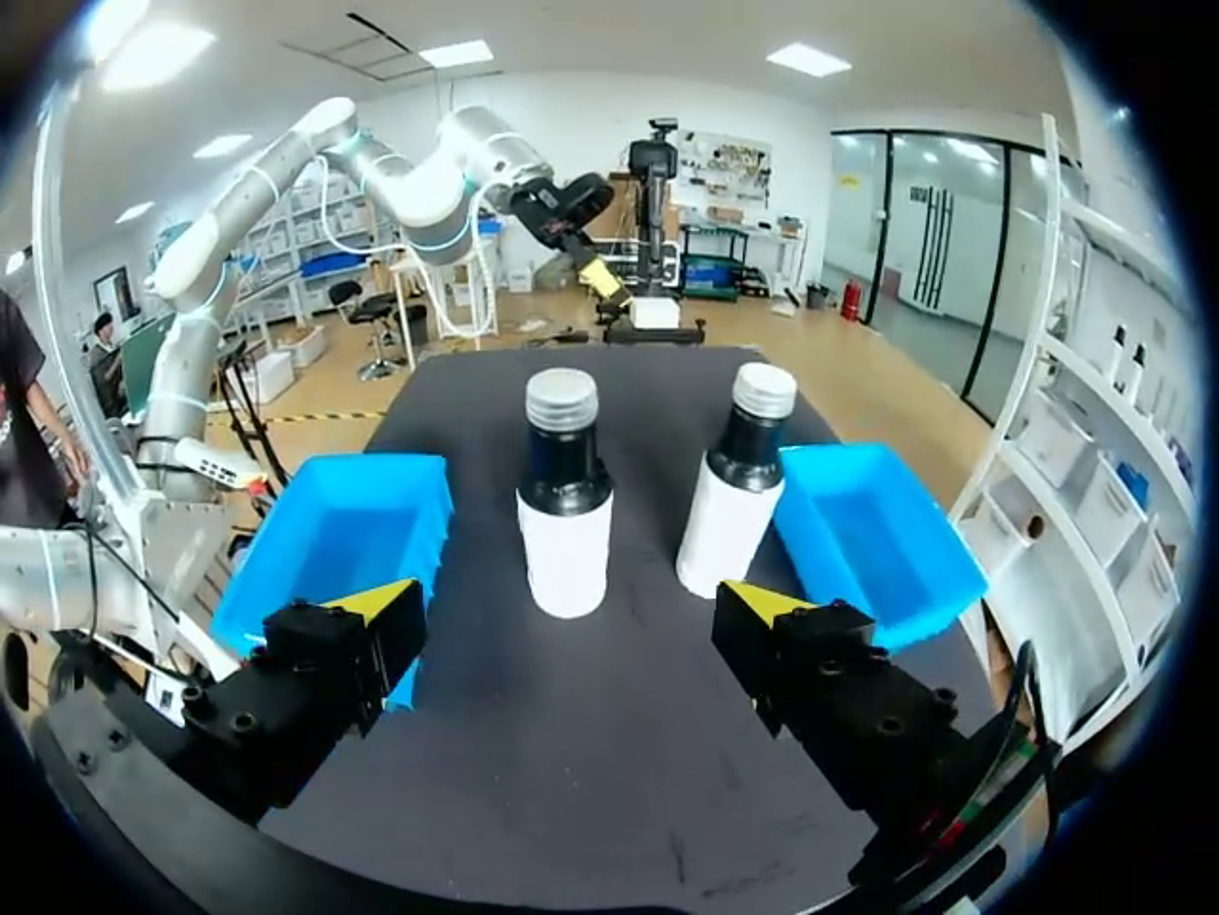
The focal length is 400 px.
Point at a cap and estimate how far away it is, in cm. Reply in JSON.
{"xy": [560, 395], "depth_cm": 21.3}
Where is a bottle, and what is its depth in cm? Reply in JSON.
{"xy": [738, 490], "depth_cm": 25.6}
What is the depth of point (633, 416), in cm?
56.3
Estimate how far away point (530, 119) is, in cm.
313.7
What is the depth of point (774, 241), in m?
3.96
